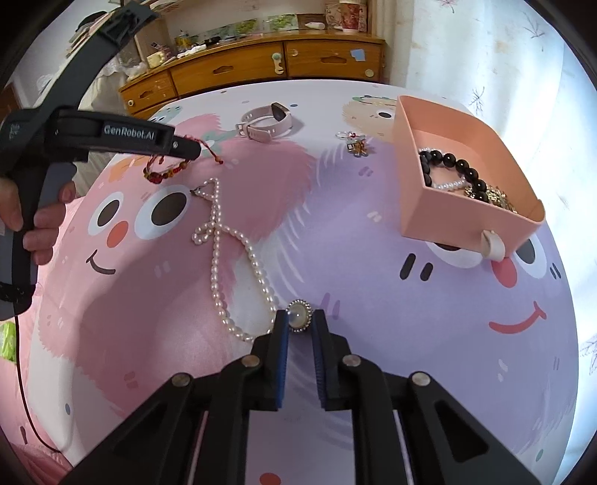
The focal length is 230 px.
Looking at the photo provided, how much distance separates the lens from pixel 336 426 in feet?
0.327

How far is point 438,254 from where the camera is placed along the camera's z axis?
145mm

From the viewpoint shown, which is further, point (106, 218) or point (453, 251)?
point (106, 218)

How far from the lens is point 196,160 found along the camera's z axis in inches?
8.86

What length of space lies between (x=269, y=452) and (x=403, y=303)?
12.2cm

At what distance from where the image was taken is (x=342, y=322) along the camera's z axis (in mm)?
130

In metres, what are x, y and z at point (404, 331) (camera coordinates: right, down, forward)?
(0.063, 0.045, 0.123)

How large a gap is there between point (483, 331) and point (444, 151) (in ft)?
0.654

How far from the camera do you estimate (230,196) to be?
18.9 centimetres

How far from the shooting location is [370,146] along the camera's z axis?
0.694 feet

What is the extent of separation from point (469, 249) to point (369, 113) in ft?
0.724

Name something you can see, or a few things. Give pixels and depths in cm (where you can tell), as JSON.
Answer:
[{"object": "box", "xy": [463, 209], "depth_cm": 11.4}, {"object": "table", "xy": [373, 299], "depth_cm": 13.5}, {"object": "watch", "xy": [267, 121]}, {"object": "charm", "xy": [355, 144], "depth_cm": 20.3}]

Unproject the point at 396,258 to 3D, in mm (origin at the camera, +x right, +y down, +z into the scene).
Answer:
(66, 1, 147)

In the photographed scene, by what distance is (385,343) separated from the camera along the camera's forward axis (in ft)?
0.396

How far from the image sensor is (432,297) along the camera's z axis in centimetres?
13.1

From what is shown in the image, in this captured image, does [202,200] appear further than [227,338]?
Yes

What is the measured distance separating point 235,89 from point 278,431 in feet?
1.673

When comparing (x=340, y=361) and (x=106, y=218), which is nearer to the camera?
(x=340, y=361)
